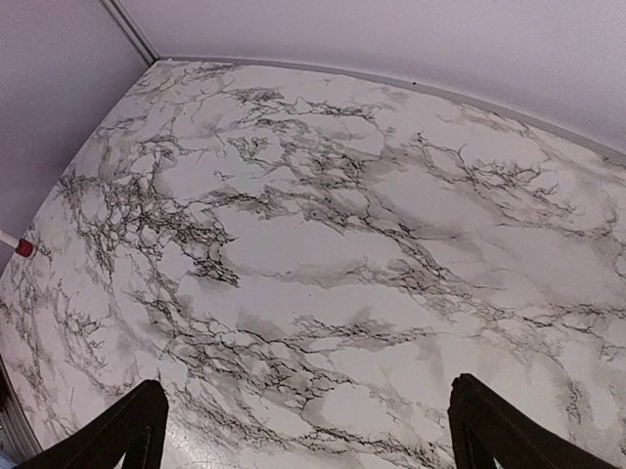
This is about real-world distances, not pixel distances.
**Question:** how far pixel (x=441, y=163) from pixel (x=266, y=264)
Answer in a sentence.
**Answer:** A straight line from pixel (x=441, y=163) to pixel (x=266, y=264) would be 21.6 cm long.

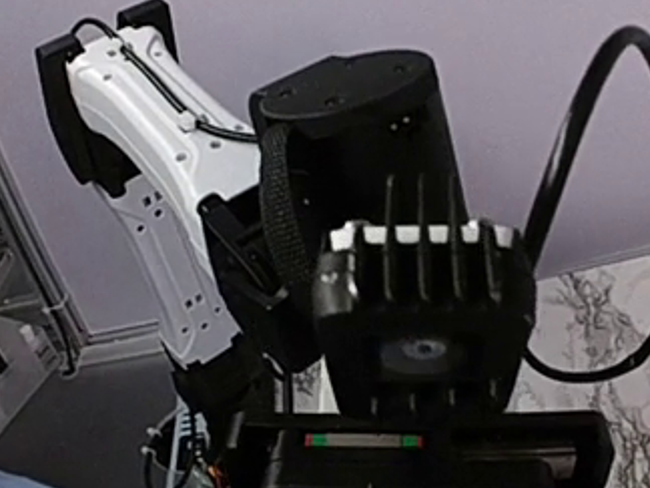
**Question:** how far pixel (x=77, y=366) from pixel (x=53, y=203)
Answer in a sentence.
**Answer:** A straight line from pixel (x=77, y=366) to pixel (x=53, y=203) would be 21.9 cm long.

